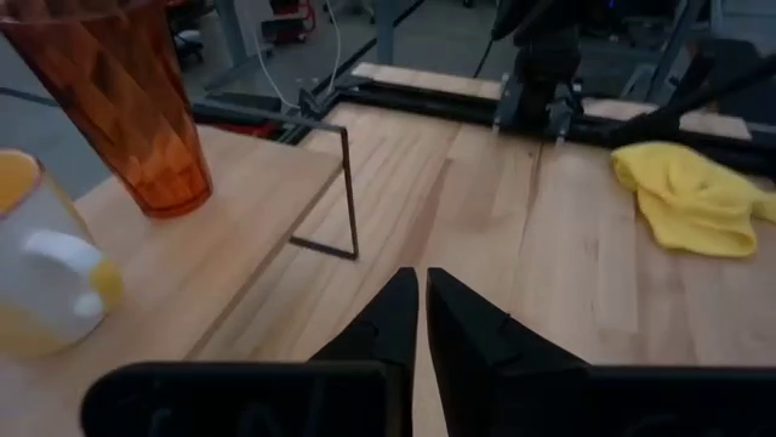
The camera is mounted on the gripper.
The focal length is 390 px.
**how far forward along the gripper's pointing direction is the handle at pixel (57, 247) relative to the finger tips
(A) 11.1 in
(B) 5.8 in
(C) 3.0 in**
(C)

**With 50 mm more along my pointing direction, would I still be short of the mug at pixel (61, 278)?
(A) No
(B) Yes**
(B)

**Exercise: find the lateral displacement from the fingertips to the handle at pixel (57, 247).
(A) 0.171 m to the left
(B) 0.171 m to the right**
(A)

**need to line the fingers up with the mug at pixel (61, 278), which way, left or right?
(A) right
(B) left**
(B)

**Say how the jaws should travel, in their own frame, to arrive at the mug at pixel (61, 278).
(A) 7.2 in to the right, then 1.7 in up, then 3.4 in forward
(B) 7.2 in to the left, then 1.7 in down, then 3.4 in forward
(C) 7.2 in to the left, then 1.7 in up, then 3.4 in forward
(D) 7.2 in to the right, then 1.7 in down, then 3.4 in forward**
(B)

